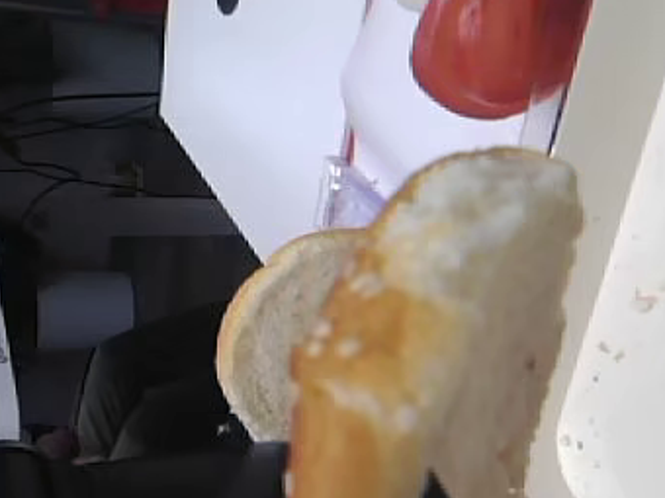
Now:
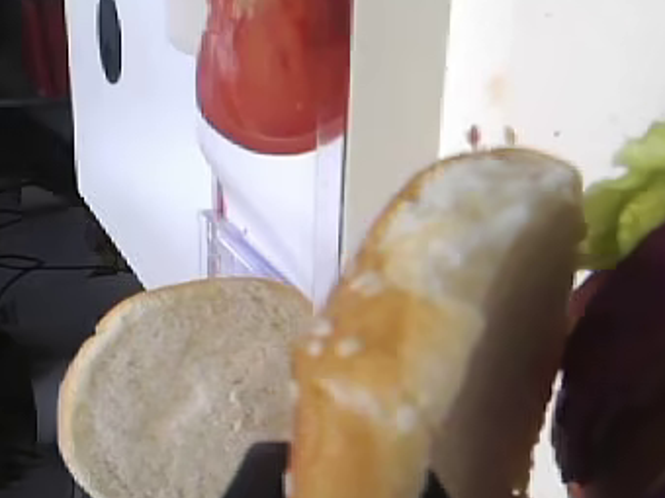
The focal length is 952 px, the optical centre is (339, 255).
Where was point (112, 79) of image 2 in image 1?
[226, 9]
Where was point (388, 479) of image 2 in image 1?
moved
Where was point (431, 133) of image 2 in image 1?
[643, 120]
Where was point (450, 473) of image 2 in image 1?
moved
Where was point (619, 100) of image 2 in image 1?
out of view
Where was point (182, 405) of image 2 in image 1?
hidden
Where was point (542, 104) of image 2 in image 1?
out of view
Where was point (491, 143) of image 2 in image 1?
out of view
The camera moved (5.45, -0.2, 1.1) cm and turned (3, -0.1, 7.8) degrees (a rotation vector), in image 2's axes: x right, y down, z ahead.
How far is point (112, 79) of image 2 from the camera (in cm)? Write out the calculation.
Match in image 1: (226, 9)
Lens distortion: small
With the camera's turn undone = (226, 9) rotated by (-3, 0.1, -7.8) degrees = (200, 79)
Disparity in x = 200 - 112 = 88 px
Pixels from centre = 200 - 339 = -139 px
Depth = (focal length · move right - pixels from centre · move ahead) / disparity = (952 · 5.45 - (-139) · 1.1) / 88 = (5188.4 - (-152.9)) / 88 = 5341.3 / 88 = 60.7 cm
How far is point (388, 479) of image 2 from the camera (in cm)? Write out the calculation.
Match in image 1: it moved, so can't triangulate
Estimated depth ≈ 8.5 cm
